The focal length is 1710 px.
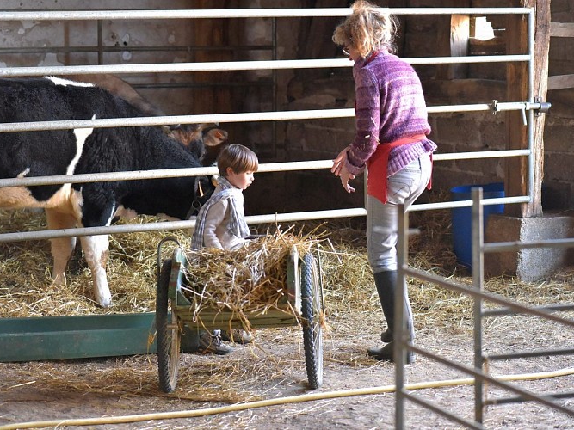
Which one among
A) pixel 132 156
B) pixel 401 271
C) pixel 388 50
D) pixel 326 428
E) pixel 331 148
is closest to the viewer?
pixel 401 271

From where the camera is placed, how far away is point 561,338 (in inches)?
380

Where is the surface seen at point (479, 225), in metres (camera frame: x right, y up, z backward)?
(0.51, -0.03, -4.54)

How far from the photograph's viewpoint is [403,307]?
493cm

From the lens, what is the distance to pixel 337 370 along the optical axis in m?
8.37

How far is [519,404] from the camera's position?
7.36m

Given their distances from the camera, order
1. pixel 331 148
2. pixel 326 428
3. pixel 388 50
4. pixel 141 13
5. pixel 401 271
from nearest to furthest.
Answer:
pixel 401 271 < pixel 326 428 < pixel 388 50 < pixel 141 13 < pixel 331 148

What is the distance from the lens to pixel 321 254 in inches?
482

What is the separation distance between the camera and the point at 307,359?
7.52m

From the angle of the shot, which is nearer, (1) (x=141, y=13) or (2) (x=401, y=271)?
(2) (x=401, y=271)

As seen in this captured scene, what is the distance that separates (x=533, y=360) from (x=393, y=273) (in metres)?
1.07

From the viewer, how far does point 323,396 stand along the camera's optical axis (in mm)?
7457

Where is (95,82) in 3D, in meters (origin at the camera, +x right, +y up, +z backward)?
(-1.79, 1.25, -16.04)

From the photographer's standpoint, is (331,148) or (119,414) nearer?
(119,414)

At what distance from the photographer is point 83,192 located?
11.2 m

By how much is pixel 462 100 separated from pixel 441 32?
800 mm

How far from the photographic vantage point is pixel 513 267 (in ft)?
39.8

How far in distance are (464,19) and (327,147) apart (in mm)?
4164

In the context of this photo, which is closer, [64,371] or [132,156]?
[64,371]

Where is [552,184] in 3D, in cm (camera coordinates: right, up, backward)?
(207, 24, -1337)

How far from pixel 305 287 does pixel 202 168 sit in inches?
120

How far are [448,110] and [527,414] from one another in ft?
13.9

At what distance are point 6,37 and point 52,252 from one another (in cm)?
605
